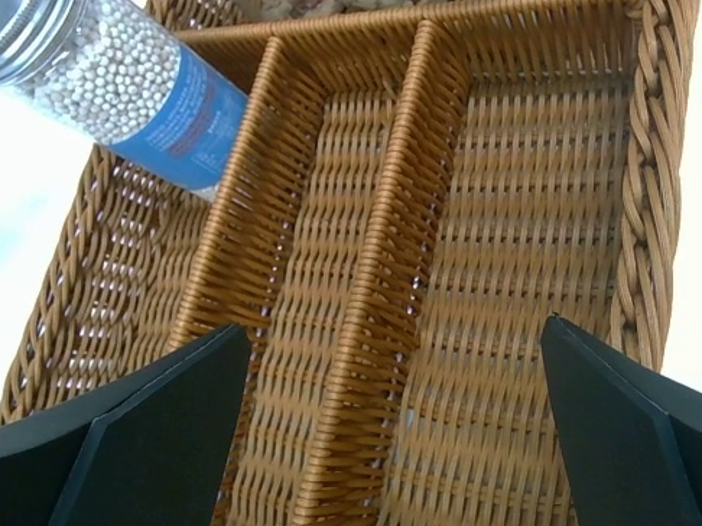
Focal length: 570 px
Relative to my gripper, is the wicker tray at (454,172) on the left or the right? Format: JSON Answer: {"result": "right"}
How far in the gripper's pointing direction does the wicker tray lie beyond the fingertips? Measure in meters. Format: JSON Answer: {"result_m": 0.125}
